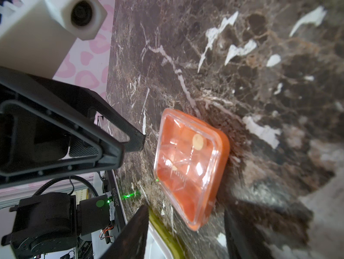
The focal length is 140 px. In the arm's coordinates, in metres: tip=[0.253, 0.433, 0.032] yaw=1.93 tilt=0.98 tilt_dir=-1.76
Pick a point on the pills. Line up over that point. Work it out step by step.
Pills: pixel (198, 142)
Spot straight below the gripper: (195, 208)
Offset right in the picture ≈ -0.002 m
Offset up in the picture ≈ 0.042 m
Picture right, in the arm's axes = (cos(yaw), sin(yaw)) = (cos(1.93), sin(1.93)) = (-0.352, 0.936)
Picture up, in the arm's axes = (-sin(yaw), cos(yaw)) = (-0.936, -0.352)
Move = offset right · picture right + offset up · picture up = -0.002 · (-0.352, 0.936) + 0.042 · (-0.936, -0.352) = (-0.039, -0.017) m
New position = tip + move = (0.253, 0.433) + (-0.039, -0.017) = (0.214, 0.416) m
Length of the move = √((-0.039)² + (-0.017)²) = 0.043 m
Lined up already (within 0.02 m)? 0.043 ≥ 0.02, so no
